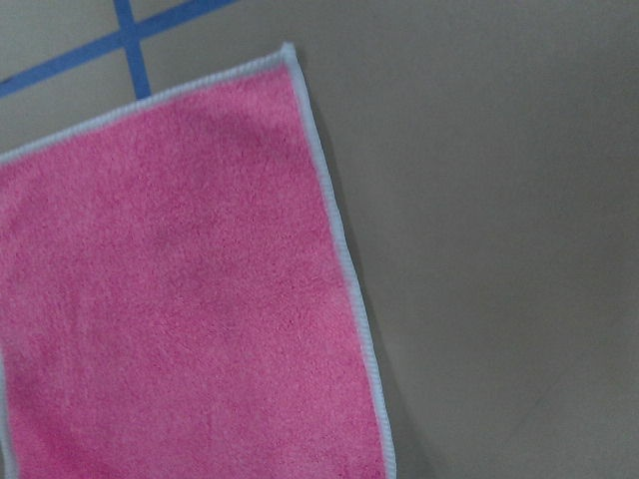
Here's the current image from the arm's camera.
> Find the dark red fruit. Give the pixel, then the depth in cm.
not in this picture
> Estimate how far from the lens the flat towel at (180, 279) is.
roughly 26 centimeters
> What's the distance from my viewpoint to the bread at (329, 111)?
no bread in this image
